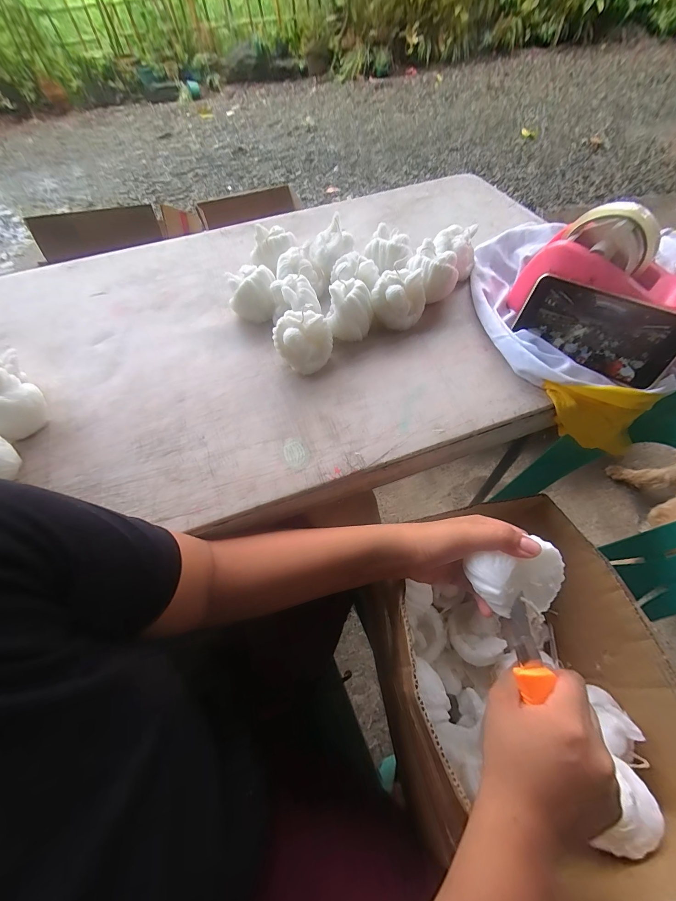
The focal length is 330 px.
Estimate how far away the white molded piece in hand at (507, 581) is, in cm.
26.0
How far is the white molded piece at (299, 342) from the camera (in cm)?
39.0
